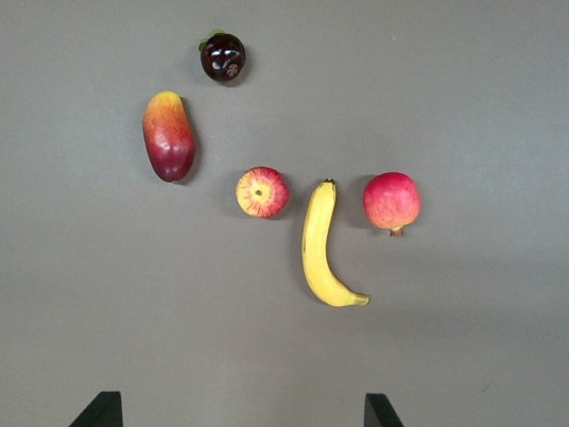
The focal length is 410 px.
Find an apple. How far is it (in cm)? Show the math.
Position in the image: (261, 190)
Edge pixels: (236, 192), (288, 192)
Span in pixels = 288 − 236 = 52 px
Real span ≈ 6.9 cm
Distance = focal length × real span ÷ span in pixels = 410 × 6.9 ÷ 52 = 54.4 cm
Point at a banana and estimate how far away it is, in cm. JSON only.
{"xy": [330, 291], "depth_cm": 59.6}
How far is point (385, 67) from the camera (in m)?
0.574
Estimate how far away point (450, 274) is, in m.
0.617
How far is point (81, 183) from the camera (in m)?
0.623
